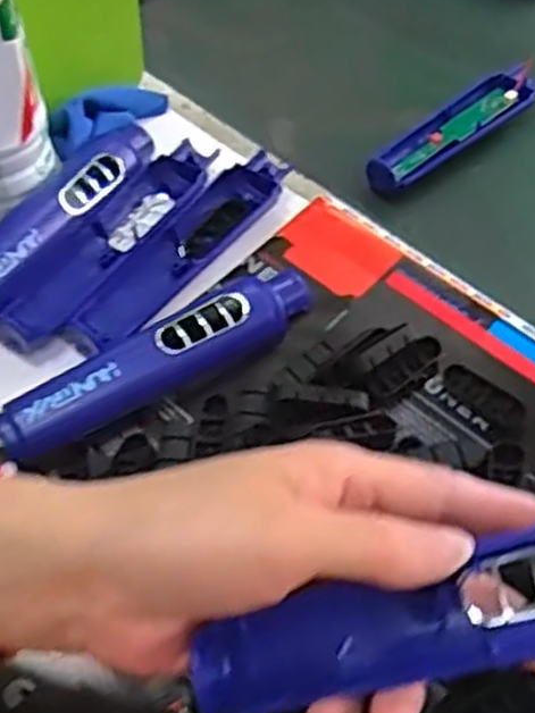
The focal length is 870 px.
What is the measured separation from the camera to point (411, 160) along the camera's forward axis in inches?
22.39

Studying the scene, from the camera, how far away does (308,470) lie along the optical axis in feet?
0.883

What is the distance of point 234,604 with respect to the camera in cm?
25.6

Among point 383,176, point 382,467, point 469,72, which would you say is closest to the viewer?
point 382,467

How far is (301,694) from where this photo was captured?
273 millimetres

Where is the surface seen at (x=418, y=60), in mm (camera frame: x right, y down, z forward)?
(118, -232, 657)

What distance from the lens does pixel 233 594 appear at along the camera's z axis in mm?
254

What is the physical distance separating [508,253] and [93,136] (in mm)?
280

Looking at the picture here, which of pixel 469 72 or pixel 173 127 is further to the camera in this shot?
pixel 469 72

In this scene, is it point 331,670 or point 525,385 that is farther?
point 525,385

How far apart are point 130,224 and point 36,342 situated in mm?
96

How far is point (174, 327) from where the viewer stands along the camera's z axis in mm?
445

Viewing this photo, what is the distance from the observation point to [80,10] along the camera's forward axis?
53.5 cm

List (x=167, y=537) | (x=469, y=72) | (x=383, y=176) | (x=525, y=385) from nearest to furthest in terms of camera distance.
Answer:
(x=167, y=537) < (x=525, y=385) < (x=383, y=176) < (x=469, y=72)

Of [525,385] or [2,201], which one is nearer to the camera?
[525,385]

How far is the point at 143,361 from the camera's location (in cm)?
44.1

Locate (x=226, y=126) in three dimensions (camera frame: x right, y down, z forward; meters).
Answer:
(-0.028, -0.158, 0.589)

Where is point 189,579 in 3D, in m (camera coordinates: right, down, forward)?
(-0.022, 0.062, 0.252)

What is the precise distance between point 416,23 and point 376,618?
0.558 m

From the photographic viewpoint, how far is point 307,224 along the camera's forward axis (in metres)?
0.516

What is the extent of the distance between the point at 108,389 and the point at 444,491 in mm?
208

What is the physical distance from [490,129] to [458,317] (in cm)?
18.5

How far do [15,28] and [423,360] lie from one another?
26.6 centimetres
